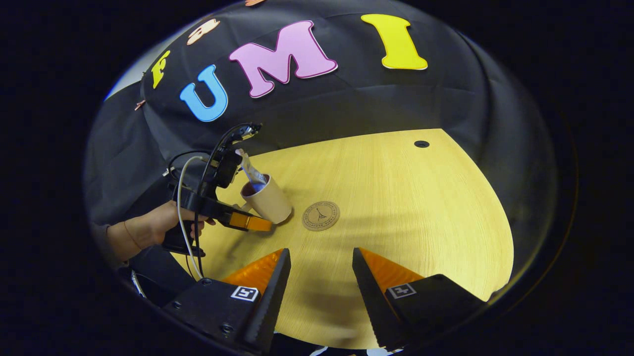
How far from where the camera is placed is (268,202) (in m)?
0.300

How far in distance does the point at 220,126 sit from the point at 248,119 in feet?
0.617

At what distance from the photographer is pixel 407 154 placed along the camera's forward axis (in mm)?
408

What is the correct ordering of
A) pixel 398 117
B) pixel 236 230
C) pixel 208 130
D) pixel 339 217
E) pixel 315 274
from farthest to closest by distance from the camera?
pixel 208 130, pixel 398 117, pixel 236 230, pixel 339 217, pixel 315 274

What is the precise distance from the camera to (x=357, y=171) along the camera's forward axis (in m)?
0.429

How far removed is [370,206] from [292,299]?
254 mm

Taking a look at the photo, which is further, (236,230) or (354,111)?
(354,111)

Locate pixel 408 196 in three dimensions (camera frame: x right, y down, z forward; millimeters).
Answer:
(192, 32, 292)

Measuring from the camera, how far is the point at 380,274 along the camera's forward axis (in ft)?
0.306

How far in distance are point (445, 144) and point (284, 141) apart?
0.669 metres

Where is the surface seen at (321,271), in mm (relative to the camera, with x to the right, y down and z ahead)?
(8, 170, 229)

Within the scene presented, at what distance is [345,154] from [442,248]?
433 mm

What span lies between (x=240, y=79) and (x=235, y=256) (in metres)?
0.702

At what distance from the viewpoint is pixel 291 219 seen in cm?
36.2

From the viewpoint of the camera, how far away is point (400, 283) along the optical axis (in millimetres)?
76

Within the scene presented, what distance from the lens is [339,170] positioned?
46.1 centimetres

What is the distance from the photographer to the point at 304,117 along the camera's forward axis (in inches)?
23.34

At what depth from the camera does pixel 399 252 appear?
8.17 inches

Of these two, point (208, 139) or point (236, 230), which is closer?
point (236, 230)

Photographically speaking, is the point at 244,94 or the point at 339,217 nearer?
the point at 339,217

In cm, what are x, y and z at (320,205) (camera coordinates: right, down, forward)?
(0.8, 6.0, 36.8)

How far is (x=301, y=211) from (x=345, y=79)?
497mm

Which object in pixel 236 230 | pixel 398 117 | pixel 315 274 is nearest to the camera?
pixel 315 274
